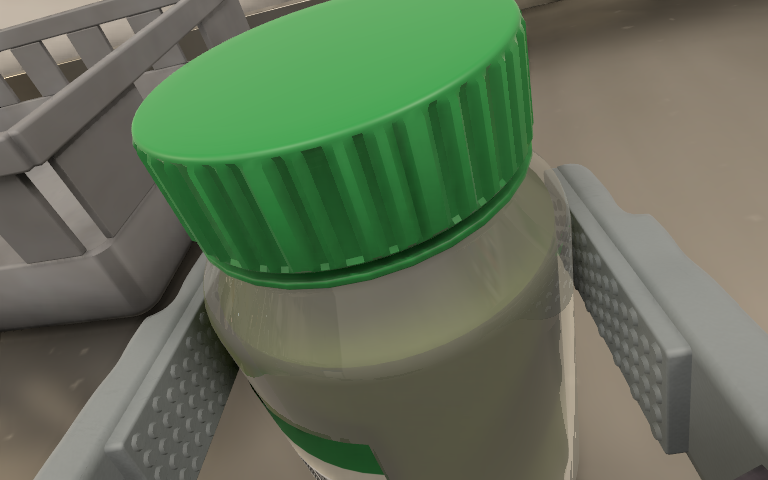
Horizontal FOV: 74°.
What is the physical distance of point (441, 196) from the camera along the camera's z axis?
7.5 centimetres

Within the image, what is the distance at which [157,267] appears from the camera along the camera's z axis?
0.986 ft

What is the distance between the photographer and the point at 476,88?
0.071m

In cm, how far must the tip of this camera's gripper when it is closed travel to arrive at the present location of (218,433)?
13.5

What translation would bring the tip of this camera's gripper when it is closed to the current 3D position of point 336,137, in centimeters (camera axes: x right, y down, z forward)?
(-0.9, -1.1, -8.0)

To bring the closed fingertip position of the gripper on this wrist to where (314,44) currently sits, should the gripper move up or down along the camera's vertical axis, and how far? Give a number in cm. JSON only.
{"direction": "up", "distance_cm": 3.5}

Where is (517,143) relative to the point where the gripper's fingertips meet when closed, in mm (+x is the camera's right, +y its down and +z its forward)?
(19, -14, -61)

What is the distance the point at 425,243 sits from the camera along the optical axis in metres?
0.082

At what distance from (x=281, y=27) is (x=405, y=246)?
6.4 centimetres

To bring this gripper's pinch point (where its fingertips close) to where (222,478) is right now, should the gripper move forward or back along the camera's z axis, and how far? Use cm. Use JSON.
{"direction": "forward", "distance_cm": 5.8}

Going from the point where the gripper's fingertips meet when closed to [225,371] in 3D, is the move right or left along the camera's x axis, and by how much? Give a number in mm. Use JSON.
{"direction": "left", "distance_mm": 40}

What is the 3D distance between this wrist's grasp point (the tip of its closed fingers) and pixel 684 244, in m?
0.162

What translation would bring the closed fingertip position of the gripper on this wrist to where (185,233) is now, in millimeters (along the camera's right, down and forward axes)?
(-131, -2, 185)

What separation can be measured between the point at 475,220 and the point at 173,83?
0.065m

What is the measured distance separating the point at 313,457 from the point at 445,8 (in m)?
0.097

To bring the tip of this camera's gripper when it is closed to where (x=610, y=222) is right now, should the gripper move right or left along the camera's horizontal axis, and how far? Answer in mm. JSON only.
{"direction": "right", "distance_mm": 42}

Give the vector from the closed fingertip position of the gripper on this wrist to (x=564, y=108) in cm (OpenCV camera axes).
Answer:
(12.2, -8.9, 20.9)

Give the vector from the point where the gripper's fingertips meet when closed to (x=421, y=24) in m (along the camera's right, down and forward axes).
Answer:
(0.004, -0.036, -0.056)

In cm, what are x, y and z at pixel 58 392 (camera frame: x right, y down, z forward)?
(-16.8, 7.9, 26.6)

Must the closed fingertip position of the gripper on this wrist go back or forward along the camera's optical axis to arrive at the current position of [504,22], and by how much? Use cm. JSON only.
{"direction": "back", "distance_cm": 6.6}
